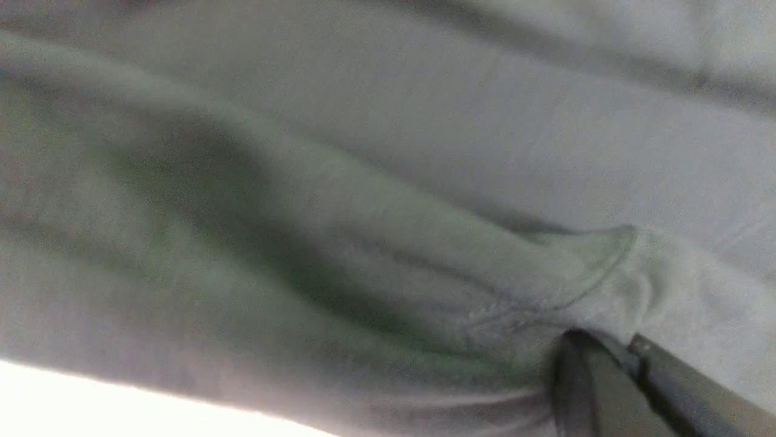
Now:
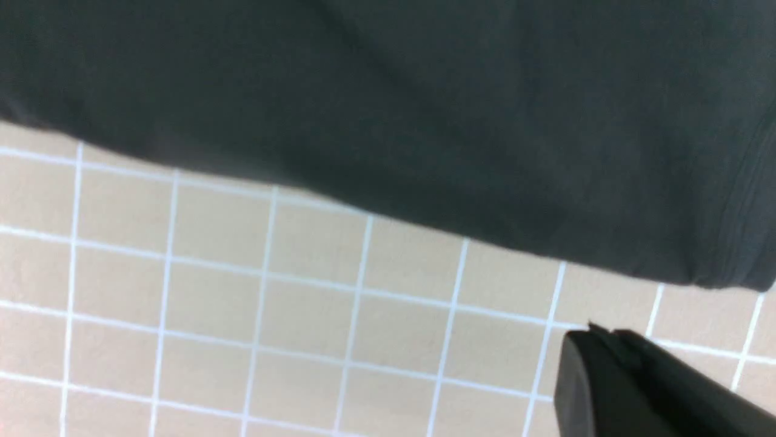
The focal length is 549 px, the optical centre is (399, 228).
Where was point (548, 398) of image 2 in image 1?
out of view
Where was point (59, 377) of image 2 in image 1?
out of view
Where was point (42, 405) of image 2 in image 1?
out of view
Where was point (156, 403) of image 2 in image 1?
out of view
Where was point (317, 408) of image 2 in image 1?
out of view
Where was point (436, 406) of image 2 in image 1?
out of view
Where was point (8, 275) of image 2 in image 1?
out of view
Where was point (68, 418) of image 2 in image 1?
out of view
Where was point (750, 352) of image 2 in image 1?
out of view
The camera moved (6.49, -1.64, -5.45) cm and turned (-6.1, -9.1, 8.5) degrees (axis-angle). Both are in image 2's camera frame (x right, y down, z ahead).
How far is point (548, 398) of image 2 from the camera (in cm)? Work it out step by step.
Same point in image 1: out of view, so can't triangulate
Depth ≈ 27.1 cm
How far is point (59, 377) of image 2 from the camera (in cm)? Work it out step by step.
Same point in image 1: out of view, so can't triangulate
Depth ≈ 28.8 cm
